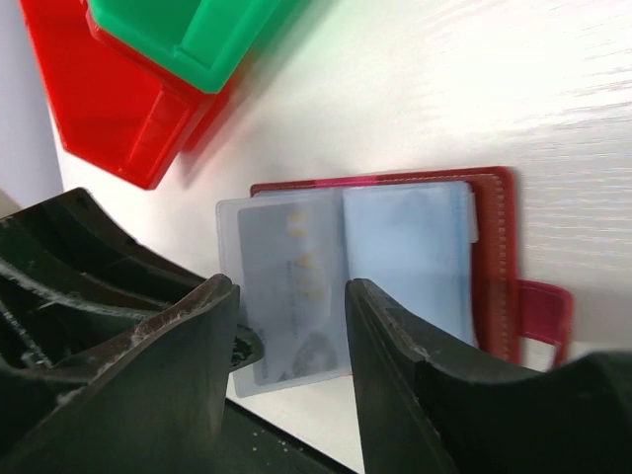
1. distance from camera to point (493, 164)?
157 mm.
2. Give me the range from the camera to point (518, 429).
45 mm.
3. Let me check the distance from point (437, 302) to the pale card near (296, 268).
64 mm.
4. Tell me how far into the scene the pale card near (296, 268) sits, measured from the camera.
197 mm.
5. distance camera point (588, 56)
131 mm.
